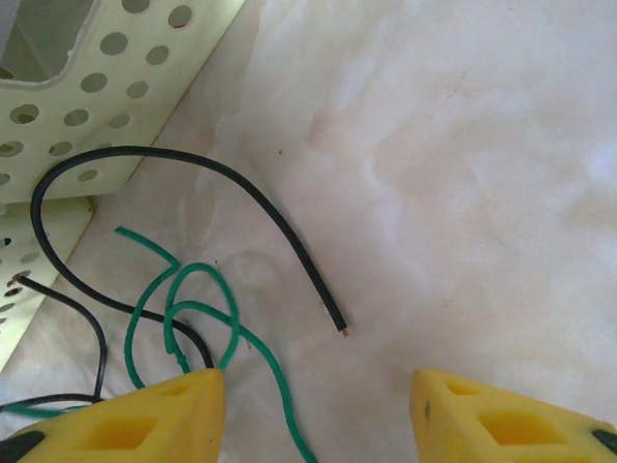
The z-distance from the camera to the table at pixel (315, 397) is 0.14 m.
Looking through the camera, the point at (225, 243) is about 0.16 m away.
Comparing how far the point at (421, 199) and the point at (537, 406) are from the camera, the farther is the point at (421, 199).
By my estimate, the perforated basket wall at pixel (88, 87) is 0.12 m from the camera.
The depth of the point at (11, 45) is 0.19 m.
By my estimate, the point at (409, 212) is 0.12 m from the camera.
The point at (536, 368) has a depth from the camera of 0.10 m.
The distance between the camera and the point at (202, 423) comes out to 0.08 m.
